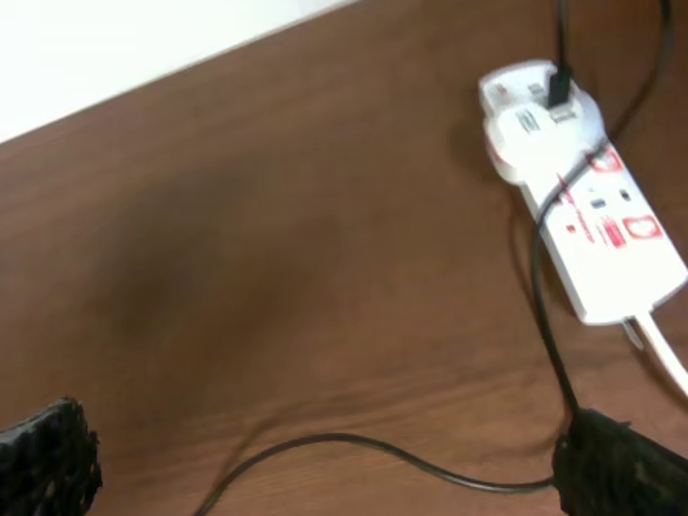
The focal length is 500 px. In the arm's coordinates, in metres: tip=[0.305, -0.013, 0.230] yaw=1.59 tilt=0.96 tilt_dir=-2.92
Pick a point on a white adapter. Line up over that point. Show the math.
White adapter: pixel (622, 271)
Where the gripper would land: (442, 491)
Gap right in the image ≈ 0.123 m
Gap up in the image ≈ 0.119 m
Image right, in the arm's axes = (cos(yaw), sin(yaw)) = (cos(1.59), sin(1.59)) = (-0.019, 1.000)
Image up, in the arm's axes = (-sin(yaw), cos(yaw)) = (-1.000, -0.019)
Move = gap right × image right + gap up × image up = 0.123 × (-0.019, 1.000) + 0.119 × (-1.000, -0.019) = (-0.121, 0.121) m
New position = tip + move = (0.305, -0.013) + (-0.121, 0.121) = (0.184, 0.108) m
Length of the move = √((-0.121)² + 0.121²) = 0.171 m
Lined up to begin with (within 0.02 m)? 0.171 ≥ 0.02, so no
